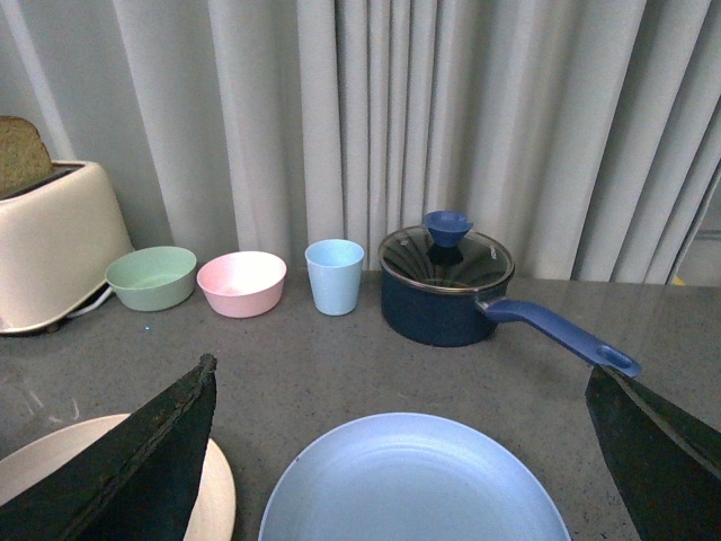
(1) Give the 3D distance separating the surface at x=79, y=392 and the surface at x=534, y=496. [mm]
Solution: About 456 millimeters
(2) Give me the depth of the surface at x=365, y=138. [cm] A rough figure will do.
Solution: About 59 centimeters
